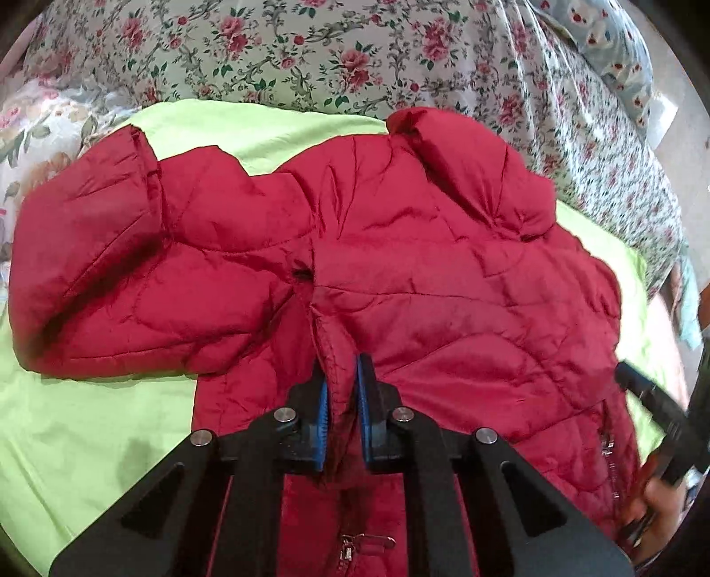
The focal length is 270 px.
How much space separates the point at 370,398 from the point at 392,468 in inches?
1.02

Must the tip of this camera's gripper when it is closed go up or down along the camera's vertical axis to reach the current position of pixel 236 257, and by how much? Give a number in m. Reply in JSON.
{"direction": "up", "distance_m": 0.055}

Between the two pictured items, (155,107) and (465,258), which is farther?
(155,107)

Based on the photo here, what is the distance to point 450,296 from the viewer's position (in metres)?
0.149

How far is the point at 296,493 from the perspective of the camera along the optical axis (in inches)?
4.42

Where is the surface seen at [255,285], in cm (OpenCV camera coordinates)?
(-5.1, -0.3, 15.6)

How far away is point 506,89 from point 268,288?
37.5cm

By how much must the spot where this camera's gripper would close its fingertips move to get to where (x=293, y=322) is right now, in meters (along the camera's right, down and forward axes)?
(-0.028, -0.016, 0.026)

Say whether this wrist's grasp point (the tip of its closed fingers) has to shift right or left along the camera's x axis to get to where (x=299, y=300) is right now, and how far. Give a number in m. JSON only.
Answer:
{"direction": "left", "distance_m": 0.025}

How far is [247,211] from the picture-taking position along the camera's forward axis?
162 millimetres

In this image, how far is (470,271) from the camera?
0.163 m

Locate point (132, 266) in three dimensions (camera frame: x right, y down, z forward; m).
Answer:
(-0.130, -0.015, 0.134)

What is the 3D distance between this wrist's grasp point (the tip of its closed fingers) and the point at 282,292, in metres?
0.058

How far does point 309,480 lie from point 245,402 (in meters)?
0.055

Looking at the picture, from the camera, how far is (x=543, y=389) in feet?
0.520

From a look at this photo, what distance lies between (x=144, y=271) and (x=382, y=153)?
0.210 m

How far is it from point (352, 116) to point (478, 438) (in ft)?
1.051

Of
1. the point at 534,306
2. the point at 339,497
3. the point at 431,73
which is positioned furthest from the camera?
the point at 431,73

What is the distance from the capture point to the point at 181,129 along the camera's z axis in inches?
8.58

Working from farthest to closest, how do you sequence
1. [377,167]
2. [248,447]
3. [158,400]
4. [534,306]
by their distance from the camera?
[377,167] > [534,306] > [158,400] > [248,447]

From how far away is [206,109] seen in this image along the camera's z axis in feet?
0.763

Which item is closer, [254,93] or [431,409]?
[431,409]

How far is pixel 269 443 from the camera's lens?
0.062 metres

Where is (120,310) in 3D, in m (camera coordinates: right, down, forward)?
(-0.138, 0.012, 0.128)

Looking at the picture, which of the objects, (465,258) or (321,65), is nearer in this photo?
(465,258)

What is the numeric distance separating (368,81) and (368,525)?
397 millimetres

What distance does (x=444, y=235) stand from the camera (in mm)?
220
